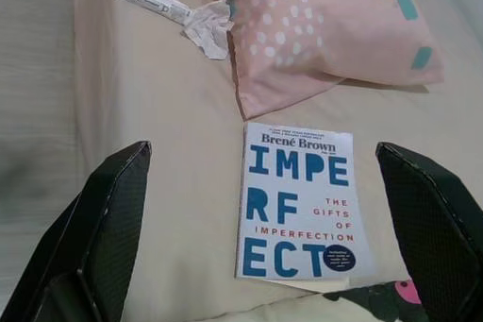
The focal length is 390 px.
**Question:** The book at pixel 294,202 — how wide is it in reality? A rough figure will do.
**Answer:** 15 cm

